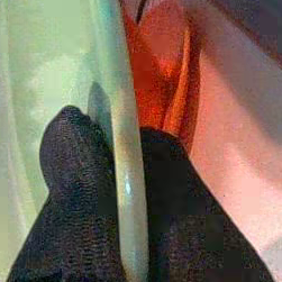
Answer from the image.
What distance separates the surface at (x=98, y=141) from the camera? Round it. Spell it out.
Eight centimetres.
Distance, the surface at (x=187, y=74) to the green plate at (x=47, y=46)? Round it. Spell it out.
Nineteen centimetres.
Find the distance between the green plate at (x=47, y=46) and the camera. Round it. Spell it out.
Sixteen centimetres.
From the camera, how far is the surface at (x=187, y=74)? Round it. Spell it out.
Thirty-four centimetres.
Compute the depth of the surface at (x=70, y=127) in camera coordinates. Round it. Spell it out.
Nine centimetres.
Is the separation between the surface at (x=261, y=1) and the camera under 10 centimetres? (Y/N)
N.
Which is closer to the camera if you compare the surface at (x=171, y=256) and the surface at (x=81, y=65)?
The surface at (x=171, y=256).
